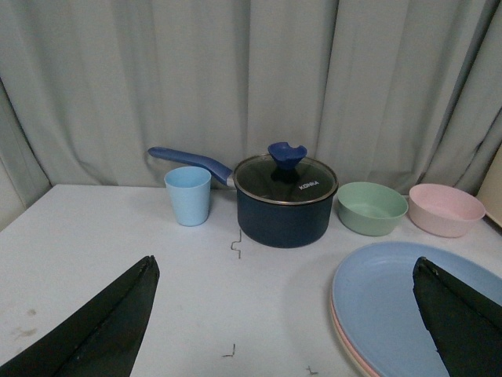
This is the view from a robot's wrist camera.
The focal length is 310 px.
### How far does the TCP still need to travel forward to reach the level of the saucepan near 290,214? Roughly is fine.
30cm

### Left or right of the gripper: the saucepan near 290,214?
Right

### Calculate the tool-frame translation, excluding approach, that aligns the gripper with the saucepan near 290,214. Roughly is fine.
Right: 5cm, down: 19cm

